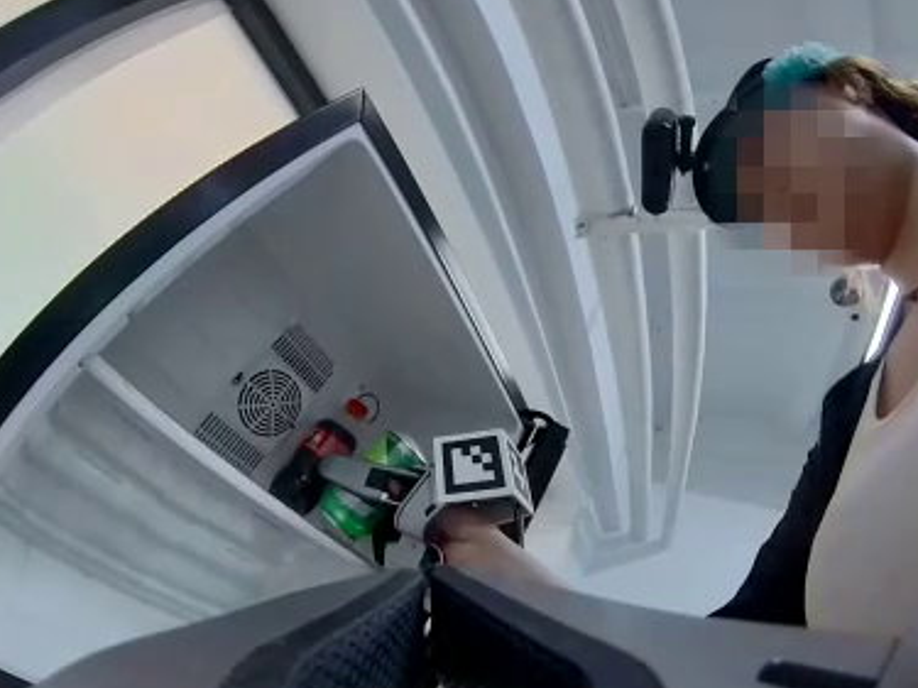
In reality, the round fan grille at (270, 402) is 8.1 cm wide.
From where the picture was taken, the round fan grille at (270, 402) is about 41.4 cm away.
